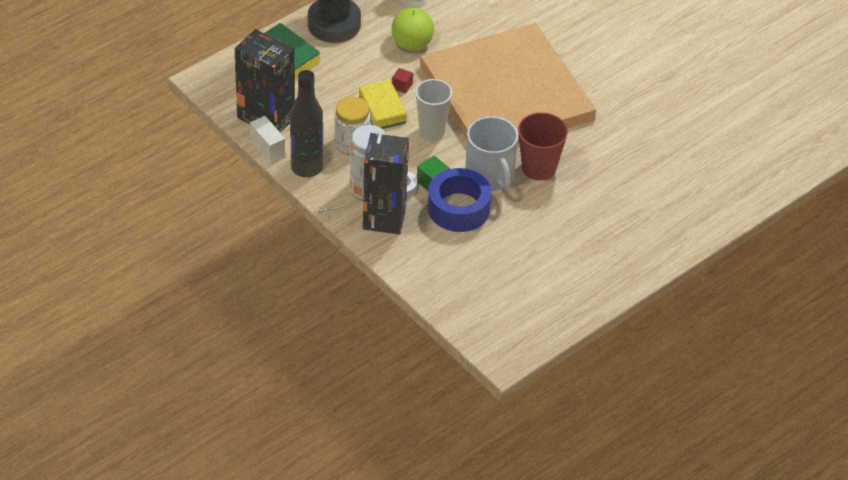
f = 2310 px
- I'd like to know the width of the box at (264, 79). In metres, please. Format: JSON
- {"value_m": 0.11}
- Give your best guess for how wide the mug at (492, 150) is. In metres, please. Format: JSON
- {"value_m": 0.09}
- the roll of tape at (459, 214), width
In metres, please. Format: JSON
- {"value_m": 0.11}
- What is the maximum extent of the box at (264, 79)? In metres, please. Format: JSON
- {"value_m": 0.16}
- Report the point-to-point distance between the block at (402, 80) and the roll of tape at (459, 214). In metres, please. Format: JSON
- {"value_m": 0.37}
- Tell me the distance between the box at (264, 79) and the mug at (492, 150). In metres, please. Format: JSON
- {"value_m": 0.44}
